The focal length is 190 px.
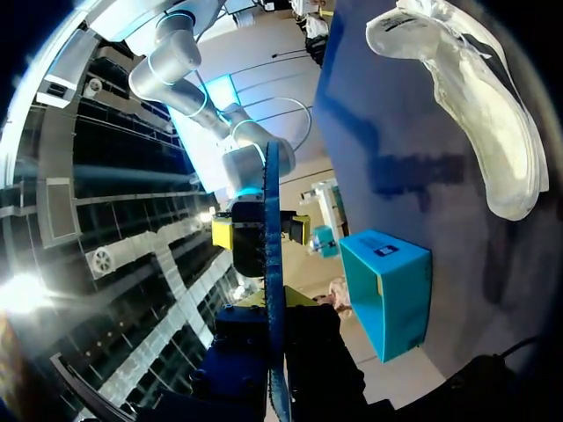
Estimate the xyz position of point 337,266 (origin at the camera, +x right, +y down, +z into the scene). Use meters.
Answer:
(0.850, 0.758, 2.585)

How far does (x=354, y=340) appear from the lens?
5.438 feet

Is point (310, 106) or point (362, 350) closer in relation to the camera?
point (362, 350)

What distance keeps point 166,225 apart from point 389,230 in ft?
15.966

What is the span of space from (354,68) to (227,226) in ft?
1.616

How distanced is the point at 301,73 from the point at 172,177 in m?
4.432

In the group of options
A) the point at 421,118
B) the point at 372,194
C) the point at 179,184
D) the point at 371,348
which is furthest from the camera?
the point at 179,184

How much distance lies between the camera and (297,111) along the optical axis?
1.961 m

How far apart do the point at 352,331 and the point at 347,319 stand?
0.708ft

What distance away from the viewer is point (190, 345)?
336.6 centimetres

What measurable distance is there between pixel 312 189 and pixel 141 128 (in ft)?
16.440

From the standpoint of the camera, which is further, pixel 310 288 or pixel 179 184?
pixel 179 184

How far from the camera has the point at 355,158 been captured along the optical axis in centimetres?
60.5

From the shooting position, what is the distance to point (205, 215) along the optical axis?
5707 mm

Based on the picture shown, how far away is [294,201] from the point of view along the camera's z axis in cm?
230.7

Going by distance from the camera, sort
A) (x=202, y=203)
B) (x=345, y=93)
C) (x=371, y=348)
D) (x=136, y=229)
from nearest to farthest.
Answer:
(x=345, y=93), (x=371, y=348), (x=136, y=229), (x=202, y=203)

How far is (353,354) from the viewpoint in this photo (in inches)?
58.88

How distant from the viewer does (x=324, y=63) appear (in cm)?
49.3

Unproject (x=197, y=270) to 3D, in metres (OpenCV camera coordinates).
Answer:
(-2.301, 1.538, 4.700)

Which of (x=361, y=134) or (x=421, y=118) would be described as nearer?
(x=421, y=118)

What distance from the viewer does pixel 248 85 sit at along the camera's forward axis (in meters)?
1.883

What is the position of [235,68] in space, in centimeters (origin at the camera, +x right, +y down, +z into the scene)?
(-57.4, -190.7, 179.9)

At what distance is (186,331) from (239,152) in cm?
481.5
